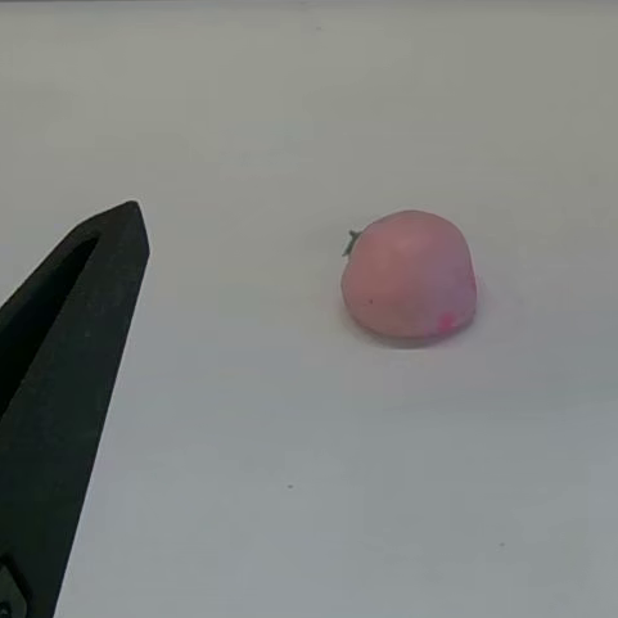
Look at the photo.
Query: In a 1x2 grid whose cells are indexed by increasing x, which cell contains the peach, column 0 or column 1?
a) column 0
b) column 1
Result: b) column 1
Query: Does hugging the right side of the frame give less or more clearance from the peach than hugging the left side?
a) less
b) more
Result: a) less
